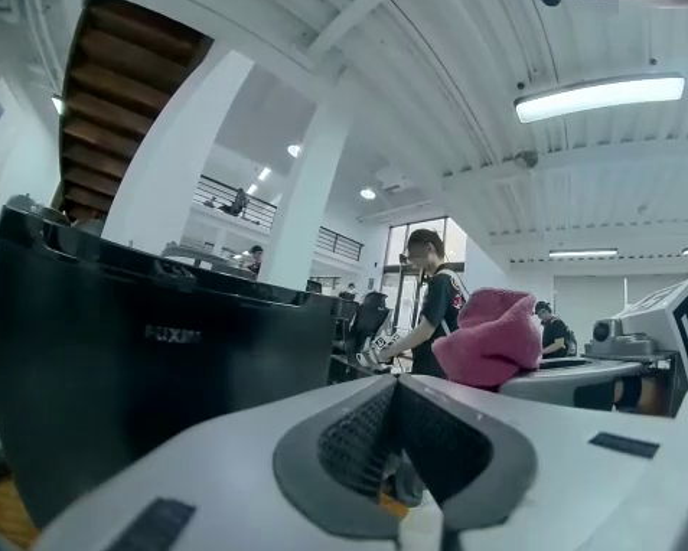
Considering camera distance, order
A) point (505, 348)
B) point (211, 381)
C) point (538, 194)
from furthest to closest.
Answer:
point (538, 194)
point (211, 381)
point (505, 348)

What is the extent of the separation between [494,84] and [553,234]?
3030mm

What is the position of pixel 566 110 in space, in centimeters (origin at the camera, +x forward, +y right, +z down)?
(69.7, 132.5, -106.2)

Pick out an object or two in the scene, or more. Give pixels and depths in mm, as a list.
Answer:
- cloth (486, 339): 110 mm

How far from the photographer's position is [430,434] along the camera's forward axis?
7.4 cm

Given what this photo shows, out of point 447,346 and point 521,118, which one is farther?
point 521,118

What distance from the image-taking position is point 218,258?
4.728 ft

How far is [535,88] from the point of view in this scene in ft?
2.90

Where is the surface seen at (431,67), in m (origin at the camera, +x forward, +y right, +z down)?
(1.130, 0.565, -1.557)

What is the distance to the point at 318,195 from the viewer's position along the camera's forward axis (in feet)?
4.31

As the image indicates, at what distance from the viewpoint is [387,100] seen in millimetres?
1569

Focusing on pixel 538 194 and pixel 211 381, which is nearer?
pixel 211 381

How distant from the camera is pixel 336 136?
137.5 centimetres

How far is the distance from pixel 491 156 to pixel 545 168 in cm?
58.5

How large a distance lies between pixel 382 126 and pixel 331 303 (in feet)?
6.31

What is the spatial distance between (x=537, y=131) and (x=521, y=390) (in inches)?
93.13

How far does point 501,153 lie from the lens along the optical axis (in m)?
1.67

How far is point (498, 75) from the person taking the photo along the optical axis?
3.142 feet
